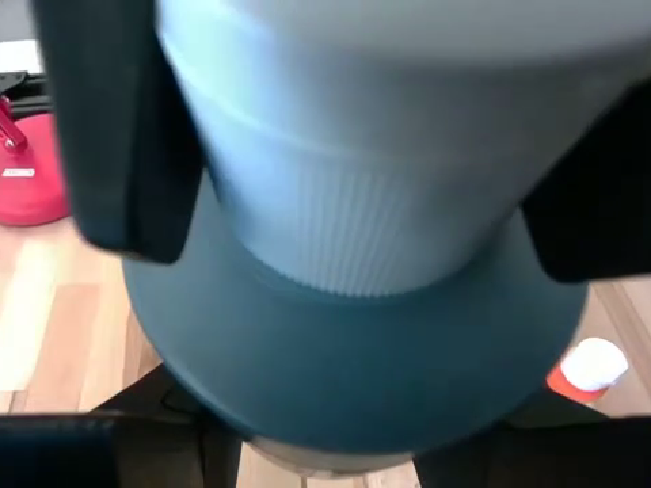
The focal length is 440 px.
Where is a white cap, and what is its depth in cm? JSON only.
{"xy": [594, 365], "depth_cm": 25.2}
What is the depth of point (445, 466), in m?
0.073
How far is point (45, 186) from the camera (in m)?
0.443
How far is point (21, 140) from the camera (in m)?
0.432
